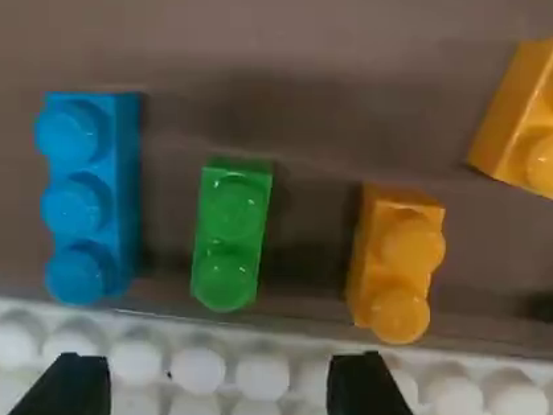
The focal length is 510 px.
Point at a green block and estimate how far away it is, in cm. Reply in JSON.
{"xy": [234, 190], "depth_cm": 21.1}
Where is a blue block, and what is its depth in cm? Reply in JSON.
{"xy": [85, 131], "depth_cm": 20.3}
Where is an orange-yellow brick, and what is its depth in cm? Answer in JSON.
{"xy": [400, 242], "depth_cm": 21.2}
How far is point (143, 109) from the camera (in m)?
0.255
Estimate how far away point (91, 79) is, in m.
0.253
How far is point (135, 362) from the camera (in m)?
0.248
